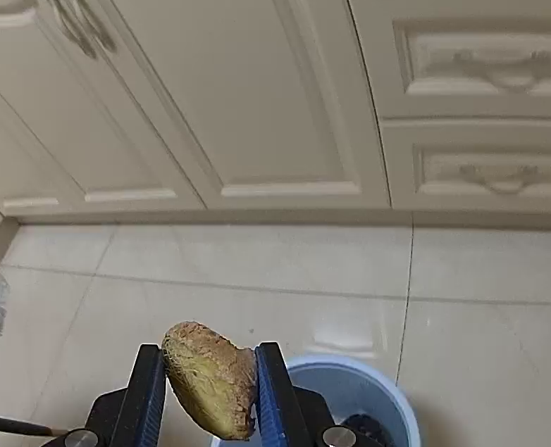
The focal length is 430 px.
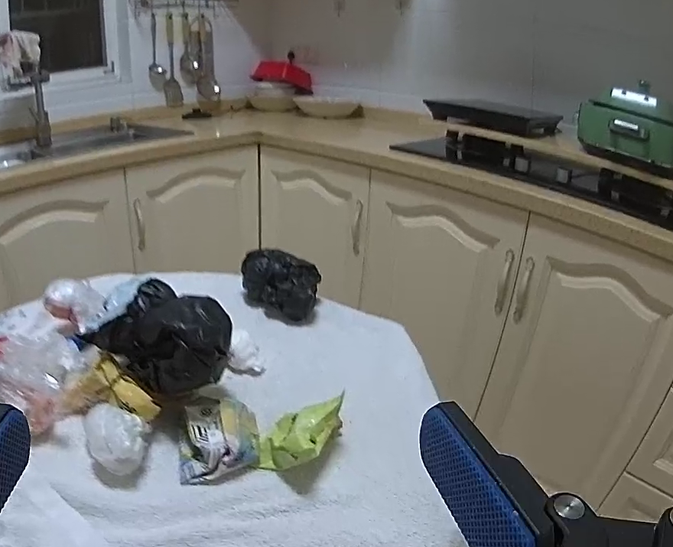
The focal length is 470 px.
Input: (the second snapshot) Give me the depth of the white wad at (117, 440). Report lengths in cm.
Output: 31.1 centimetres.
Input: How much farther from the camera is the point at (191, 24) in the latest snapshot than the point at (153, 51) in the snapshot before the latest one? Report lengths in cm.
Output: 97.4 centimetres.
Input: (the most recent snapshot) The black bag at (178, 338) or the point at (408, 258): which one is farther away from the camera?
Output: The point at (408, 258).
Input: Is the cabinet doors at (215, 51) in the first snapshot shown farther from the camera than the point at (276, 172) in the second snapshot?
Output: No.
